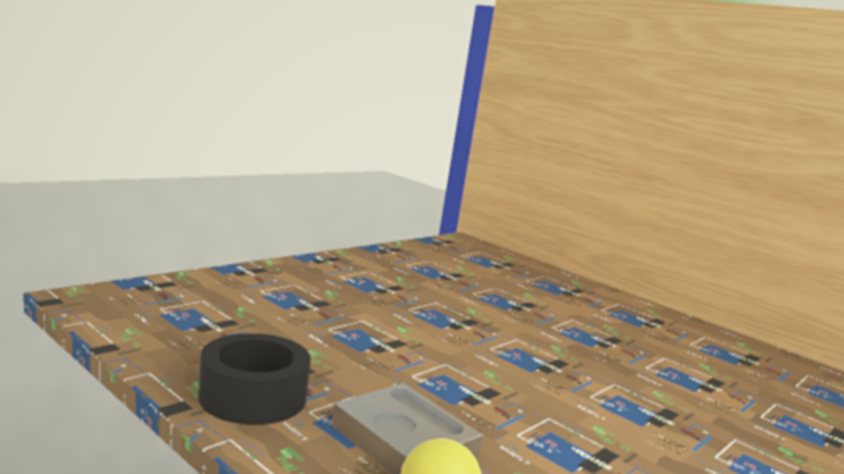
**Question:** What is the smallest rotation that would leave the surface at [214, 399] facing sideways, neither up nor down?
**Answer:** 0 degrees

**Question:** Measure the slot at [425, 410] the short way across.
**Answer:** 24 mm

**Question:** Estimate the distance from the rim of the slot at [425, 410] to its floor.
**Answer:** 6 mm

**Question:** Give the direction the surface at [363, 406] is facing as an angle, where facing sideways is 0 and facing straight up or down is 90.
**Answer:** 90 degrees

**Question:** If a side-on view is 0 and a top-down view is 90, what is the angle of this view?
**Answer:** 15 degrees

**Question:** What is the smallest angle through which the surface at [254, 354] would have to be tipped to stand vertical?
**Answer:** 0 degrees

